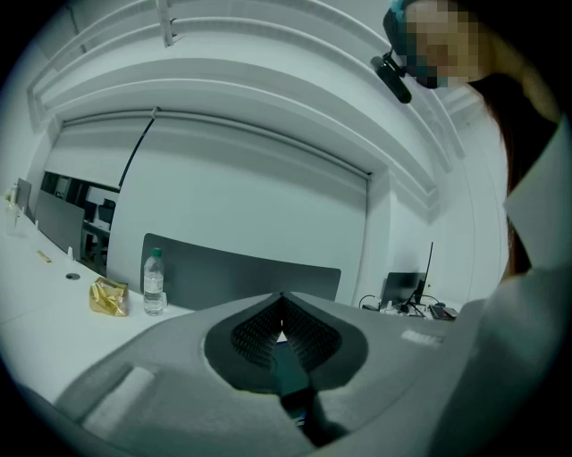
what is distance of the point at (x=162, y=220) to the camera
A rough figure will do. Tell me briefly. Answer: Along the camera's viewing axis, the point at (x=162, y=220) is 60 centimetres out.
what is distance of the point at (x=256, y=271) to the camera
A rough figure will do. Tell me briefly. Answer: Along the camera's viewing axis, the point at (x=256, y=271) is 47 centimetres out.
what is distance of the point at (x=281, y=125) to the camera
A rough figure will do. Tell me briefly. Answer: Along the camera's viewing axis, the point at (x=281, y=125) is 76 centimetres out.
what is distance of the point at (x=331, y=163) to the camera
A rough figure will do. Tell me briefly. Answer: Along the camera's viewing axis, the point at (x=331, y=163) is 95 centimetres out.
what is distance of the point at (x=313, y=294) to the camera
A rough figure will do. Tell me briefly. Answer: Along the camera's viewing axis, the point at (x=313, y=294) is 53 centimetres out.
